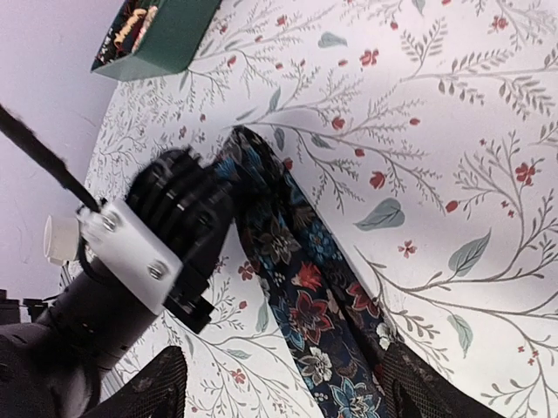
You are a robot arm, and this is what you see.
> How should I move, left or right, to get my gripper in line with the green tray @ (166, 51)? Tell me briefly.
The green tray @ (166, 51)? left.
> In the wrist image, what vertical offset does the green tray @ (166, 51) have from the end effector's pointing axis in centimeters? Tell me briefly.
12.9 cm up in the tool frame.
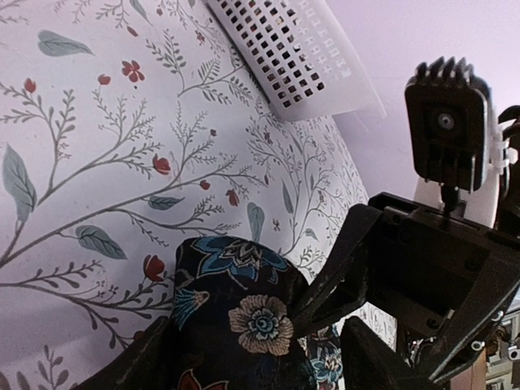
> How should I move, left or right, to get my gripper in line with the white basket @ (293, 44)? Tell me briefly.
The white basket @ (293, 44)? right.
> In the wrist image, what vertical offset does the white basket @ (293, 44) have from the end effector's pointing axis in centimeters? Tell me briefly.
11.0 cm up in the tool frame.
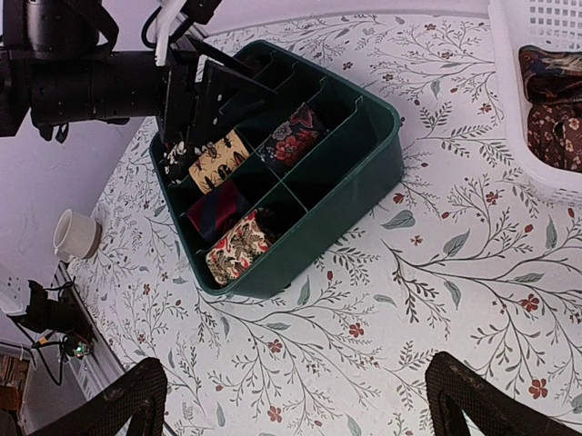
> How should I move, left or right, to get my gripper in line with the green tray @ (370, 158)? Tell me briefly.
The green tray @ (370, 158)? right.
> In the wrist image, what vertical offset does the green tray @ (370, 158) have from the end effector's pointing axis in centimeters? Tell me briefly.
2.7 cm up in the tool frame.
